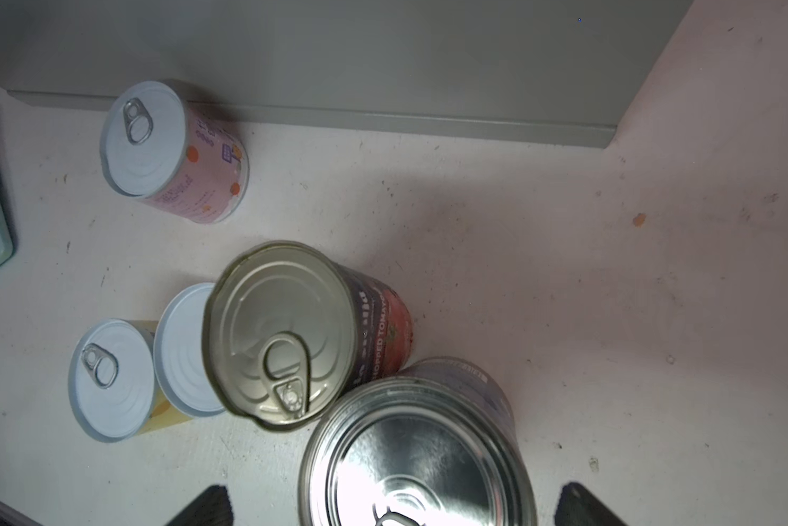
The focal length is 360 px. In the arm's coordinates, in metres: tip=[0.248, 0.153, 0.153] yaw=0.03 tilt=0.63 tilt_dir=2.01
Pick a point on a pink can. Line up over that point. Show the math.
Pink can: pixel (175, 163)
Where the gripper would land: (417, 459)
Error right in the image ≈ -0.166 m
Error up in the image ≈ 0.146 m
Image right, in the arm's axes = (cos(yaw), sin(yaw)) = (cos(0.03), sin(0.03)) = (1.000, 0.030)
Image up, in the arm's axes = (-sin(yaw), cos(yaw)) = (-0.030, 1.000)
Move = error right · image right + error up · image up = -0.166 · (1.000, 0.030) + 0.146 · (-0.030, 1.000) = (-0.170, 0.141) m
New position = tip + move = (0.248, 0.153) + (-0.170, 0.141) = (0.078, 0.294) m
Length of the move = √((-0.170)² + 0.141²) = 0.221 m
Lined up before moving (within 0.02 m)? 0.221 ≥ 0.02, so no
